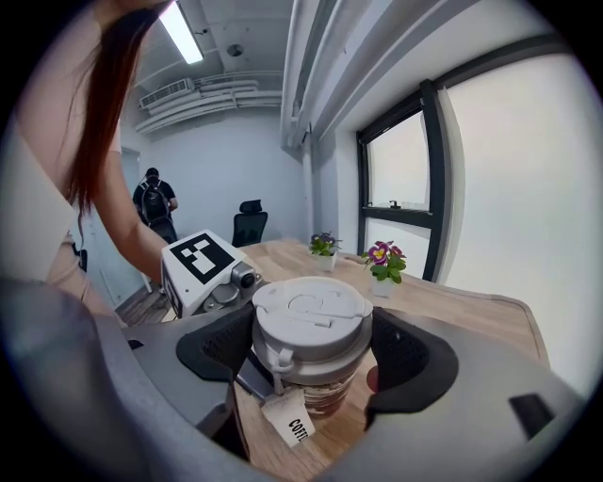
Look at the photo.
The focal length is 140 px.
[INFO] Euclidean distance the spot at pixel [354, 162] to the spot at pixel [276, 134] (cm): 159.1
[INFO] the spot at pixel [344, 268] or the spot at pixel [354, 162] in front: spot at pixel [344, 268]
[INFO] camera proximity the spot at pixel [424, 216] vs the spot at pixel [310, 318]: spot at pixel [310, 318]
